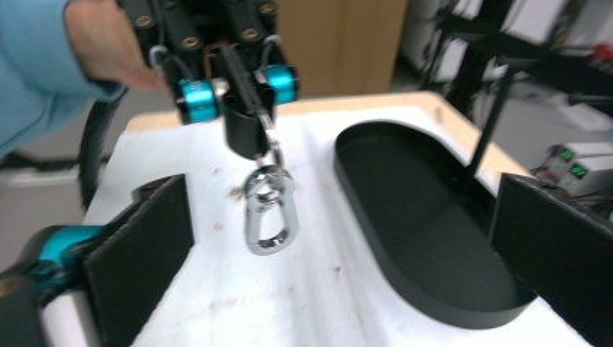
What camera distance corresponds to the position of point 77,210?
1299mm

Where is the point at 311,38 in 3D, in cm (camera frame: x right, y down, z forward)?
(3.1, -80.6, 187.6)

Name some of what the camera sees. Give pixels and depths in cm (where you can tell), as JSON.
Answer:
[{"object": "silver metal snap clip", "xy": [268, 210]}, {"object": "black oval tray", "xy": [347, 180], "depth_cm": 36.6}]

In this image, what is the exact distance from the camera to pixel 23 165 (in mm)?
1484

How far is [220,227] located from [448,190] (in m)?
0.28

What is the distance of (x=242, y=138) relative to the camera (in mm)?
123

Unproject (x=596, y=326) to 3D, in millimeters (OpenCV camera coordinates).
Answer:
(57, 30, 62)

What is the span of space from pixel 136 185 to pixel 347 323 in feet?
0.99

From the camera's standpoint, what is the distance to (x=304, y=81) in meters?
2.04

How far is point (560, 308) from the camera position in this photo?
70 millimetres

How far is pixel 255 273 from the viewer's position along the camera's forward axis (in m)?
0.30

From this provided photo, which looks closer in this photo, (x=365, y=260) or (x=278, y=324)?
(x=278, y=324)

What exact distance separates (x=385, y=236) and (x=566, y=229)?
279 mm

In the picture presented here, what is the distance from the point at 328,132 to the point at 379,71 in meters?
1.72

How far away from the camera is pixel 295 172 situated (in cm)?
42.1

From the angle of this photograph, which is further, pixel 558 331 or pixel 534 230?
pixel 558 331

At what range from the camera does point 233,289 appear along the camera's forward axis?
287 millimetres

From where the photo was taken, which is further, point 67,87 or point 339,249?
point 339,249
